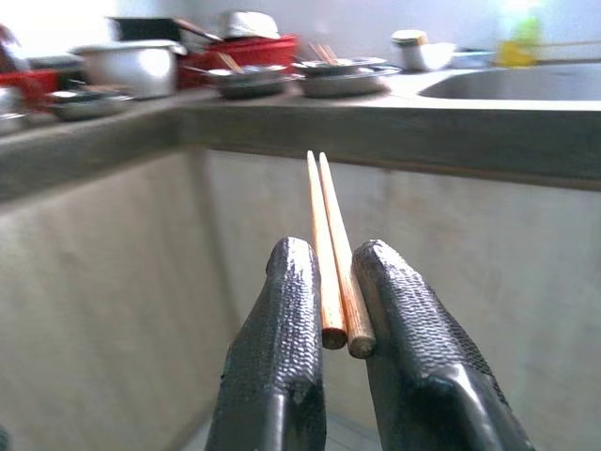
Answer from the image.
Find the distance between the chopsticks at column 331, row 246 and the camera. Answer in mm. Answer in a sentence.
Relative to the camera, the chopsticks at column 331, row 246 sits at a depth of 111 mm.
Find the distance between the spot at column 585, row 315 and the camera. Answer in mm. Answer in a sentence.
Relative to the camera, the spot at column 585, row 315 sits at a depth of 497 mm.
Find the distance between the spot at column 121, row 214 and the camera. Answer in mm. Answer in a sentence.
Relative to the camera, the spot at column 121, row 214 sits at a depth of 696 mm.
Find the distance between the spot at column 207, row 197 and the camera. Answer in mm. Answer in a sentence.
Relative to the camera, the spot at column 207, row 197 sits at a depth of 844 mm.
